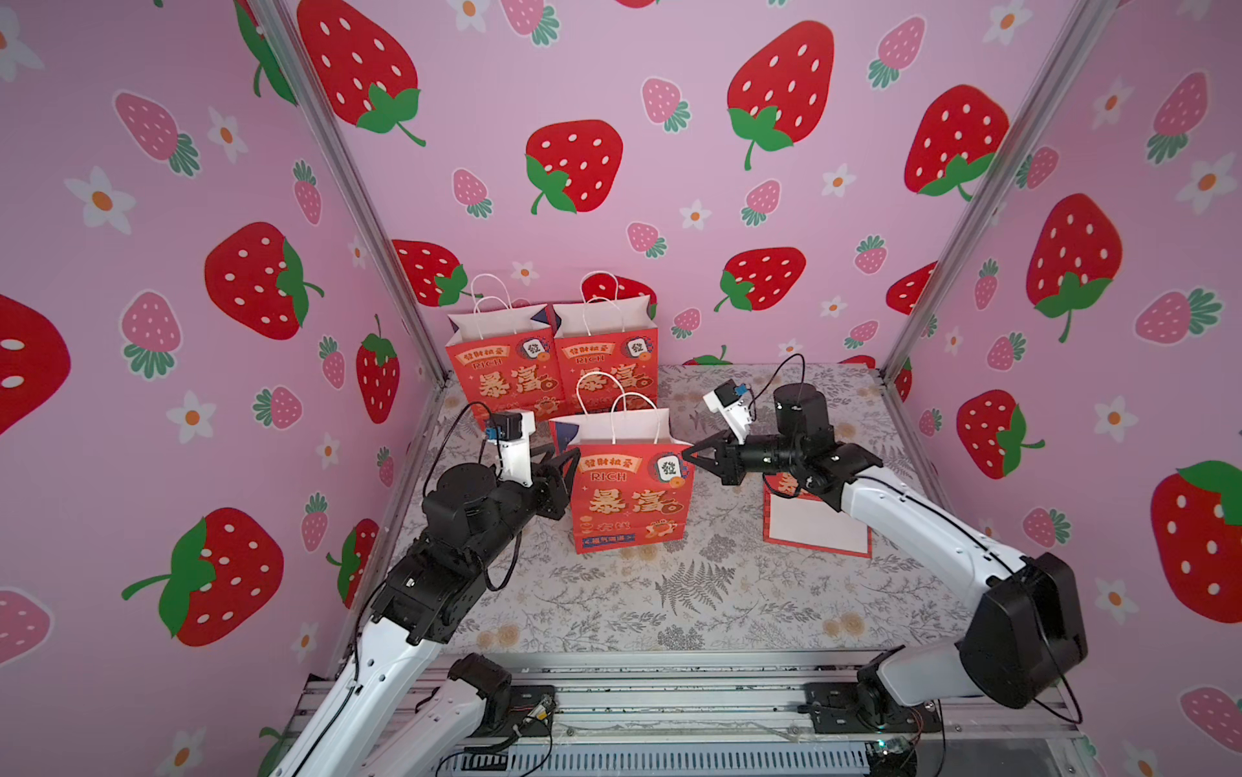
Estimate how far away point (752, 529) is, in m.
0.96
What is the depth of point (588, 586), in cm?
88.6
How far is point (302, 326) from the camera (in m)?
0.77
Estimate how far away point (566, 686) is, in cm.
78.9
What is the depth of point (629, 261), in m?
1.03
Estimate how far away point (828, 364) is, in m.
1.27
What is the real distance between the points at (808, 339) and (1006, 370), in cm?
43.4
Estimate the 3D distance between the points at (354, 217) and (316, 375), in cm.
32.5
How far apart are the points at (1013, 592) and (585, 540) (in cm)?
64.3
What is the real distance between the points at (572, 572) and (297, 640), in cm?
45.2
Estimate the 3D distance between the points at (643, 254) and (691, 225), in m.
0.12
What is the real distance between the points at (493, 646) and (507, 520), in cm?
40.7
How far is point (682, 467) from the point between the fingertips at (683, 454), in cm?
2.3
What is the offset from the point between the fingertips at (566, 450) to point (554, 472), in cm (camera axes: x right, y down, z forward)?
-0.1, 2.2, -8.4
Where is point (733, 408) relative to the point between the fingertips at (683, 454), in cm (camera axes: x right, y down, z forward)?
6.8, -7.3, -6.4
